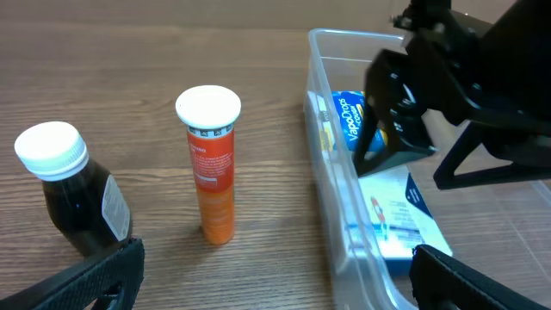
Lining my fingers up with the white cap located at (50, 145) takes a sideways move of 0.121 metres left.
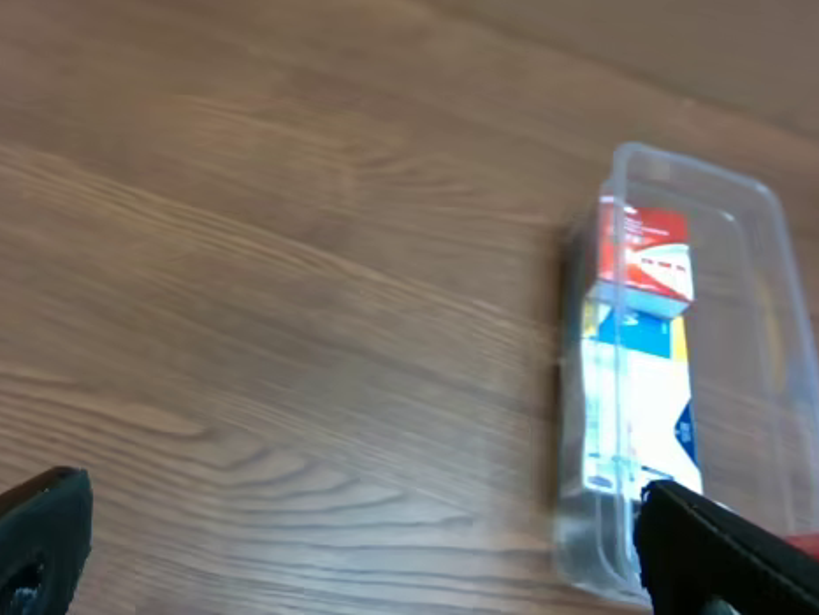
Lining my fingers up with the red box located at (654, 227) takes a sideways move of 0.225 metres right.
